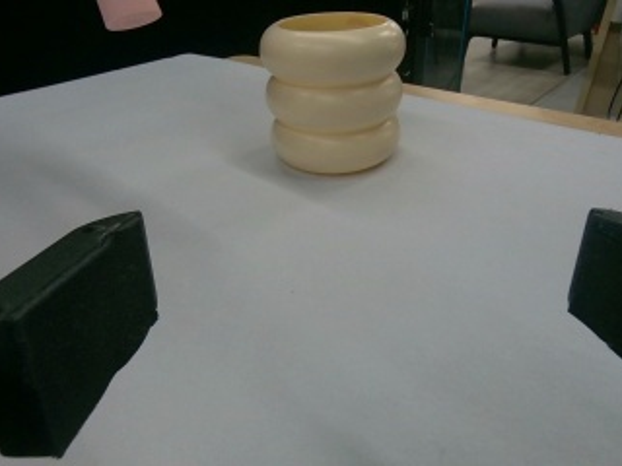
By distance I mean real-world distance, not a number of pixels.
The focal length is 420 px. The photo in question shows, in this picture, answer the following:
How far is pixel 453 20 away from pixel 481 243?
5.970 ft

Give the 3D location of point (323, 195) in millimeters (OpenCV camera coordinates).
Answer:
(9, -26, 295)

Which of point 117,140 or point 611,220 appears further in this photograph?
point 117,140

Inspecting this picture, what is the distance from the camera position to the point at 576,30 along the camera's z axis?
2.886 meters

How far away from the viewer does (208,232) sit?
26.6 centimetres

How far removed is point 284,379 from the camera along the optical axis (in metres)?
0.174

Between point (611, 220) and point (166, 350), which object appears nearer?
point (611, 220)

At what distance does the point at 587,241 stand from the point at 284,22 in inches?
11.26

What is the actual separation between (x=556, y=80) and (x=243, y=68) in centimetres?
288.6

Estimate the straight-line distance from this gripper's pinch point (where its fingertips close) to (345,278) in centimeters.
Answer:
11.2

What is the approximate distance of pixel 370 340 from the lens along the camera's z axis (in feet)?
0.616

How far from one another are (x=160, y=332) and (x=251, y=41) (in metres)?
1.002

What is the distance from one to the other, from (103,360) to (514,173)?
0.304 metres

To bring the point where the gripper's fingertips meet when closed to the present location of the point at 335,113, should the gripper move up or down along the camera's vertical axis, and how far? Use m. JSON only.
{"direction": "up", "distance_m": 0.088}

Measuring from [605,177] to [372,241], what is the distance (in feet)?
0.607

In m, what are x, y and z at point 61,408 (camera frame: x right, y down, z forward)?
(-0.037, 0.026, 0.064)

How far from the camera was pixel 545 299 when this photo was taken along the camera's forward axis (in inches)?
7.81

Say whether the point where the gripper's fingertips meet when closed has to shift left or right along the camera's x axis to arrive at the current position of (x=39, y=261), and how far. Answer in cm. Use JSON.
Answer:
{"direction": "left", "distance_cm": 5.8}

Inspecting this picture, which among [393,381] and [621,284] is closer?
[621,284]

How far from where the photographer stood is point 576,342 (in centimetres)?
17.7

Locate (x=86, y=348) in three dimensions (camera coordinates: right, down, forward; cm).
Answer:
(-3.6, 1.9, 7.0)

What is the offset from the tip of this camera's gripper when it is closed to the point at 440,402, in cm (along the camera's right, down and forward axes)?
(3.5, 5.9, 4.8)

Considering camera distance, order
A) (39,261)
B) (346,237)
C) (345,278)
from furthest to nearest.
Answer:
(346,237), (345,278), (39,261)

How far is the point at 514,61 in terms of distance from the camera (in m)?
3.228

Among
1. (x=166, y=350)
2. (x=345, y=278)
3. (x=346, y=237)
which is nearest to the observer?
(x=166, y=350)

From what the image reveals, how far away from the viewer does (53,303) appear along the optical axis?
0.062 m

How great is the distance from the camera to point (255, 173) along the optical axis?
32.7cm
